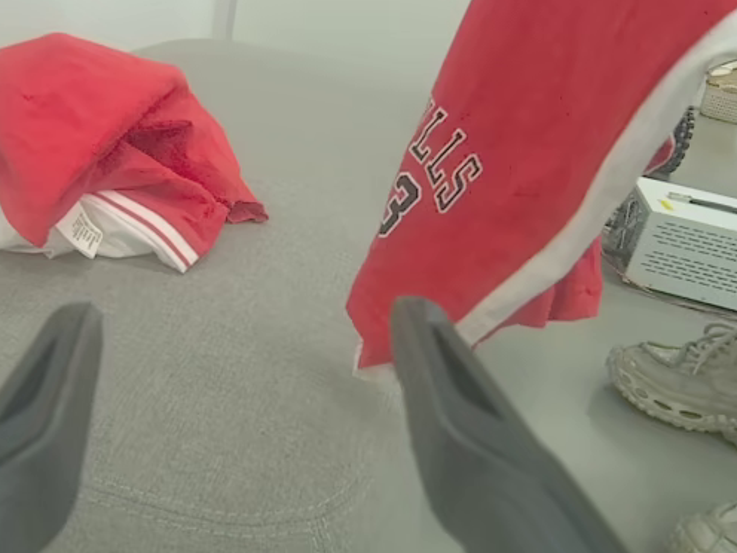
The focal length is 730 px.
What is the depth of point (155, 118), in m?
0.467
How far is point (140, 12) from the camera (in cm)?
144.1
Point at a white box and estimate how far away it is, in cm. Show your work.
Pixel: (703, 244)
Edge pixels: (687, 301), (715, 193)
Size in the image = sqrt((715 - 687)**2 + (301 - 193)**2) = 112 px
Real size ~ 20.4 cm
Depth = focal length * real size / size in the image = 730 * 20.4 / 112 = 133.0 cm
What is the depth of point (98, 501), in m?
0.333
